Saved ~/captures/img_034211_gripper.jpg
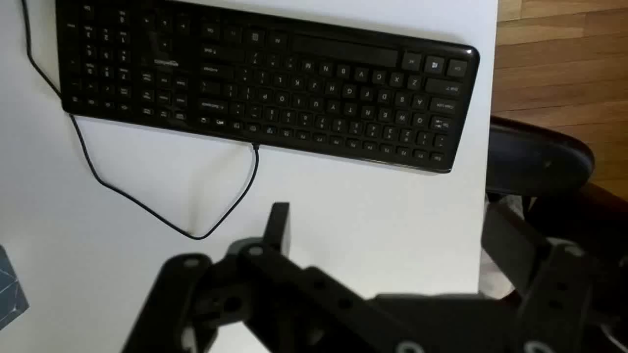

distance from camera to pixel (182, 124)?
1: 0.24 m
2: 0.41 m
2: 0.41 m
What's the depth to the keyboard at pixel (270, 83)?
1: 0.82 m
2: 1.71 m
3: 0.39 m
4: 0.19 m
3: 0.39 m
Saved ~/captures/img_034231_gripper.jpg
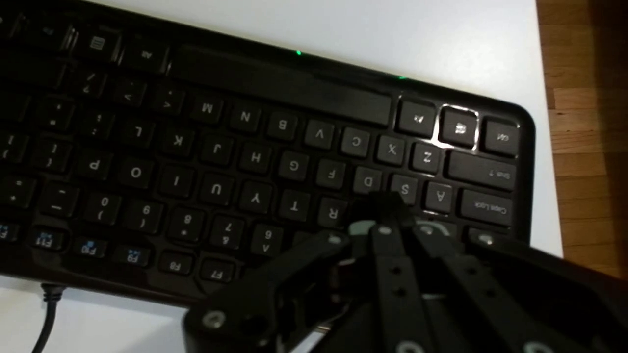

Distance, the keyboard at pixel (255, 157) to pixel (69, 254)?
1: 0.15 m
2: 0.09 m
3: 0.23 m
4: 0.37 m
2: 0.09 m
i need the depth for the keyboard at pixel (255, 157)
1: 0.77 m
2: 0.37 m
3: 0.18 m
3: 0.18 m
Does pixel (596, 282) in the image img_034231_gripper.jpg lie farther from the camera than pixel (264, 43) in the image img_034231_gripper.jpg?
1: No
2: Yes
1: No
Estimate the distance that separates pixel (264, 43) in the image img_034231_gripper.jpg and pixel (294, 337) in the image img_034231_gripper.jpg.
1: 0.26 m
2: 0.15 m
2: 0.15 m
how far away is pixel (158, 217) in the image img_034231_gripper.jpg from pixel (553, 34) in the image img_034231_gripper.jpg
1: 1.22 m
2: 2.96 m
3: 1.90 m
1: 1.22 m
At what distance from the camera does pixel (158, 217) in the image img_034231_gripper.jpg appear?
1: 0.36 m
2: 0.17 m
2: 0.17 m
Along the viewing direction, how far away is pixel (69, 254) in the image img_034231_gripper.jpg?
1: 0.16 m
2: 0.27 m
1: 0.16 m
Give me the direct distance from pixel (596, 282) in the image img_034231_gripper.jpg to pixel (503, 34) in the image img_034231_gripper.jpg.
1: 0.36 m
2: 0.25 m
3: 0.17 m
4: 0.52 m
3: 0.17 m
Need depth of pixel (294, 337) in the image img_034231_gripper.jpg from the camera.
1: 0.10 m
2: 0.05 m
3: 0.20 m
1: 0.10 m
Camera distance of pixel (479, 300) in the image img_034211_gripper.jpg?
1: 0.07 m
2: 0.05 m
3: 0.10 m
3: 0.10 m
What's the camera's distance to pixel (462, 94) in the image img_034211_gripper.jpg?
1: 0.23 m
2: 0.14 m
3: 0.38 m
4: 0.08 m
3: 0.38 m
